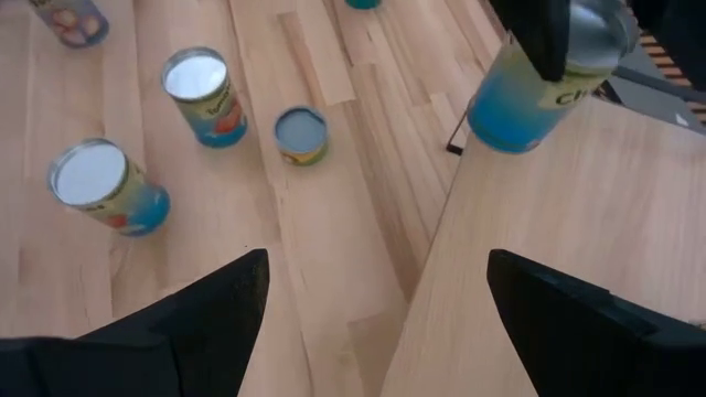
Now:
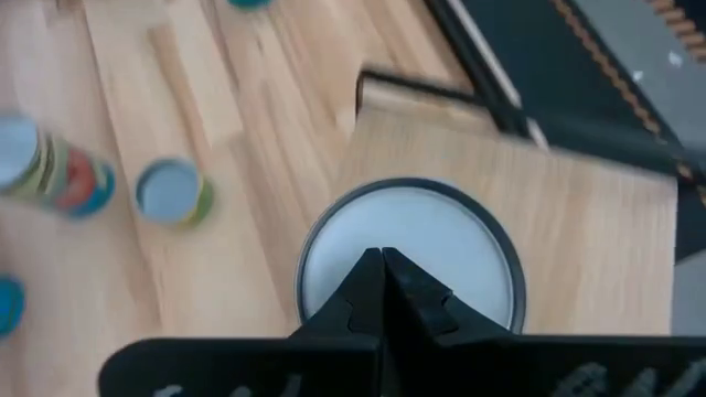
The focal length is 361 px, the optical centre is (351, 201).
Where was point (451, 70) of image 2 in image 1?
hidden
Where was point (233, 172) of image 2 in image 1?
[345, 129]
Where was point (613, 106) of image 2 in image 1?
hidden
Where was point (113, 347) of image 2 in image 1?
[239, 251]
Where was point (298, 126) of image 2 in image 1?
[399, 101]
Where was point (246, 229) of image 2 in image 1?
[355, 173]
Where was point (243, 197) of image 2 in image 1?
[353, 149]
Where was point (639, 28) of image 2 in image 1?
[650, 91]
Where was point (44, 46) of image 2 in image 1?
[194, 18]
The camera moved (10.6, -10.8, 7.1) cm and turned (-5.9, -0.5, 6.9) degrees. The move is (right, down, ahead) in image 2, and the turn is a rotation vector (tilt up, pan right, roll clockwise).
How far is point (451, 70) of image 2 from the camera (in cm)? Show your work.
Same point in image 1: hidden, so can't triangulate
Depth ~ 40.8 cm
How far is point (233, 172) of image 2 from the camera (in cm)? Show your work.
Same point in image 1: (345, 129)
Lens distortion: small
With the camera's turn undone = (345, 129) rotated by (5.9, 0.5, -6.9) degrees = (337, 91)
Parallax in x = 337 - 233 = 104 px
Pixels from centre = 337 - 351 = -14 px
Depth = (focal length * move right - pixels from centre * move ahead) / parallax = (361 * 10.6 - (-14) * 7.1) / 104 = (3826.6 - (-99.4)) / 104 = 3926 / 104 = 37.8 cm
